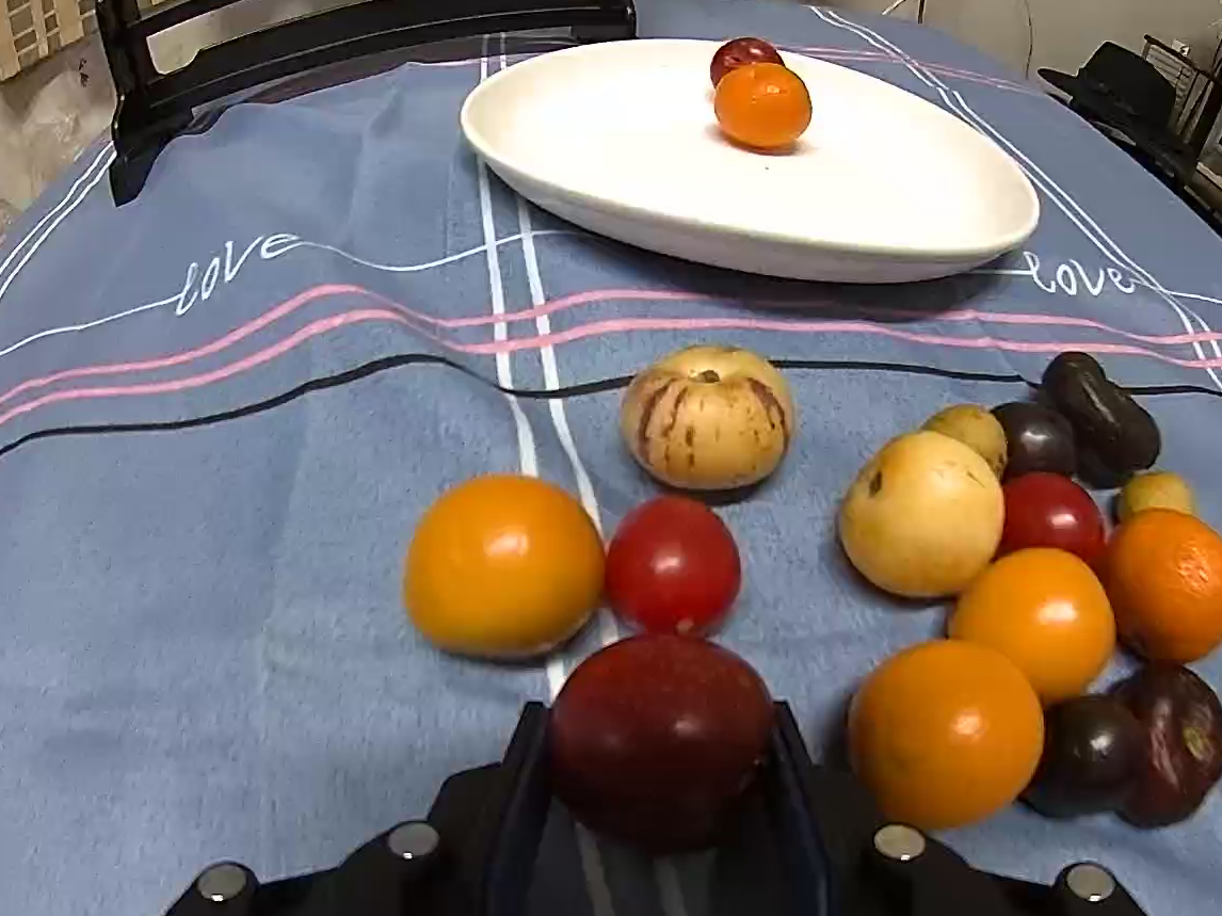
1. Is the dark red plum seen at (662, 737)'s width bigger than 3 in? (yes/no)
No.
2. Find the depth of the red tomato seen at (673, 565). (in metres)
Roughly 0.127 m.
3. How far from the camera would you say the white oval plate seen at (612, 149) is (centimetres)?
Roughly 25.4 cm.
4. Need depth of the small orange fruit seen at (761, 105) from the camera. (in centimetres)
Roughly 24.2 cm.
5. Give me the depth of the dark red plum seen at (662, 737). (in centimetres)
Roughly 9.5 cm.
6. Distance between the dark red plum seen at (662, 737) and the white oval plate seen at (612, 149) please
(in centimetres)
Roughly 26.2 cm.
